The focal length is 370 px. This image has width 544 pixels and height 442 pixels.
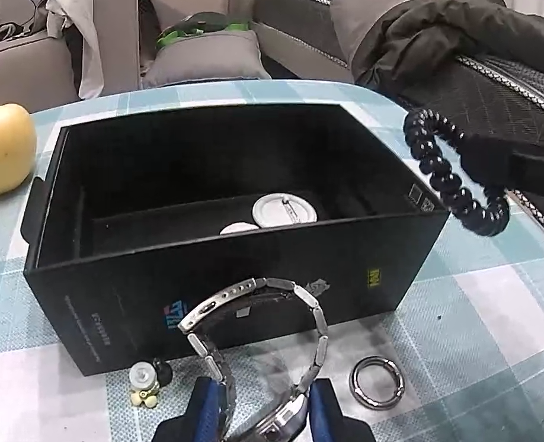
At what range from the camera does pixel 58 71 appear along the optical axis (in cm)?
99.8

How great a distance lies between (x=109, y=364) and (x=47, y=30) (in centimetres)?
123.8

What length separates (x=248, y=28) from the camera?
4.796ft

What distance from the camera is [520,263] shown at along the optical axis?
0.824 feet

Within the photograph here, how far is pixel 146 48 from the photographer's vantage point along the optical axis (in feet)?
5.19

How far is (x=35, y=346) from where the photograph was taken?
14.8 centimetres

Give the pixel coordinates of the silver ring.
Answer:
(378, 381)

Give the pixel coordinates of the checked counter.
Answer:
[499, 371]

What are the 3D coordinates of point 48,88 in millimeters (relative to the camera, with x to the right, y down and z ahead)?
(-738, -497, 1023)

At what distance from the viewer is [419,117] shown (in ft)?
0.36

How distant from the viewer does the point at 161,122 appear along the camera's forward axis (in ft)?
0.65

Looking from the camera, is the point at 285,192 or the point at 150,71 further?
the point at 150,71

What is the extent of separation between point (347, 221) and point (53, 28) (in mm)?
1230

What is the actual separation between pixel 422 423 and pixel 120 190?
0.21 m

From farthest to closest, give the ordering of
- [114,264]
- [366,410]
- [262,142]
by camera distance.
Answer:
[262,142] > [366,410] > [114,264]

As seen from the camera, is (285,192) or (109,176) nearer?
(109,176)

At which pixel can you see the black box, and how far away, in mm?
[238, 246], 123 mm

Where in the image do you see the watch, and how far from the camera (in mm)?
(262, 365), 158 mm

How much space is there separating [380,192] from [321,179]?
0.217 ft

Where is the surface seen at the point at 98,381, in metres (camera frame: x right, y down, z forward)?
(-0.080, 0.070, 0.140)

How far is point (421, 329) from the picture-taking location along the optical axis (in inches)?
7.35
